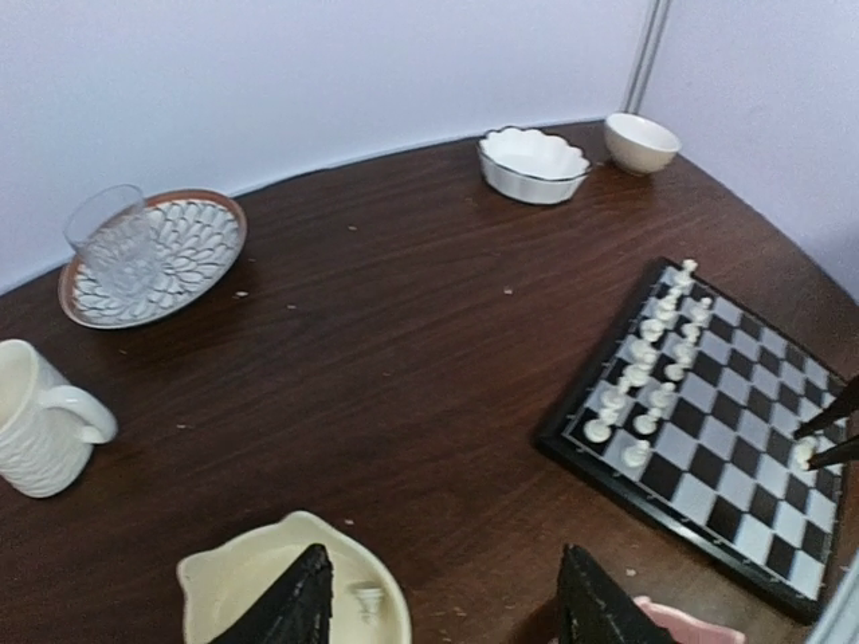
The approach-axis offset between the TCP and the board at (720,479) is 159 mm.
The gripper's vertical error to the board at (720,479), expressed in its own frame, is 135 mm down.
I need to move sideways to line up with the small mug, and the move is 278 mm left.
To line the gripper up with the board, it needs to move 212 mm right.
